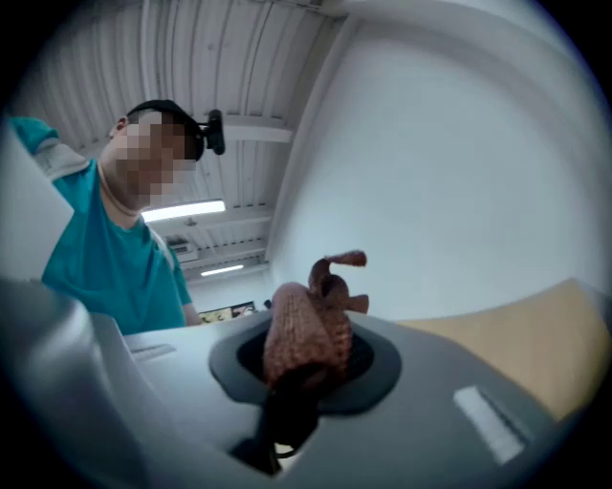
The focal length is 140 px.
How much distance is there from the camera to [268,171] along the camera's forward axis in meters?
2.05

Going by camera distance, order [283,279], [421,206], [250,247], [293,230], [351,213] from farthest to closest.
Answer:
1. [250,247]
2. [283,279]
3. [293,230]
4. [351,213]
5. [421,206]

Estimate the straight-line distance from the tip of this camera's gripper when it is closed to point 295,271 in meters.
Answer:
2.49

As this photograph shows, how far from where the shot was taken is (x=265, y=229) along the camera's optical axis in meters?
3.78

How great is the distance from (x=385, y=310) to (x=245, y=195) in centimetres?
255.0

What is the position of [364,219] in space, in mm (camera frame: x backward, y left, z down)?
(-942, -390, -148)

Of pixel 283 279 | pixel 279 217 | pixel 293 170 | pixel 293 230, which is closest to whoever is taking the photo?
pixel 293 170

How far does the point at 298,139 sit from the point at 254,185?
3.966 feet

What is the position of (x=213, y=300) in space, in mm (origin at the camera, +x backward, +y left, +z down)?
(-4165, 3170, 2018)

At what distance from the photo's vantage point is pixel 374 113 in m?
0.65

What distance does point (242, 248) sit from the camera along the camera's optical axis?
3.97 metres

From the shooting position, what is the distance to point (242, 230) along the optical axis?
134.56 inches

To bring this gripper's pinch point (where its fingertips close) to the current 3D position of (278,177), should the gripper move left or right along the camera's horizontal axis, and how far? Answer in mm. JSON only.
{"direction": "left", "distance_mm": 408}

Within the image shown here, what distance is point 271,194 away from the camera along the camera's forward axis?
2490 millimetres

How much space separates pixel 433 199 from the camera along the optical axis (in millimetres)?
529

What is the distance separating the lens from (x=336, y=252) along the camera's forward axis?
4.338ft

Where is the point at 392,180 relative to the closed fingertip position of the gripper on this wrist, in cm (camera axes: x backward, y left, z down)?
(-59.3, -47.6, -38.5)

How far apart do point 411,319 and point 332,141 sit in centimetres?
139.9

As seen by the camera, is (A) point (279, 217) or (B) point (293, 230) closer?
(B) point (293, 230)

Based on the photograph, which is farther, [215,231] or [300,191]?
[215,231]

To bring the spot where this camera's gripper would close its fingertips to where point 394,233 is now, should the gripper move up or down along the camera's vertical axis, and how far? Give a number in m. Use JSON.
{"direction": "up", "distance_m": 0.095}

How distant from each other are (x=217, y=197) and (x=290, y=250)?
60.77 inches

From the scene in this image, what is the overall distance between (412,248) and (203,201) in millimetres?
2005

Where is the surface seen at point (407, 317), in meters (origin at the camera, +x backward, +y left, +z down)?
(-0.726, -0.619, 0.477)

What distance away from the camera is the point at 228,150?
4.886 feet

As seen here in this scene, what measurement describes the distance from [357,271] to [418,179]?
78.7 cm

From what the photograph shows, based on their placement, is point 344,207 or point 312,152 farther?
point 312,152
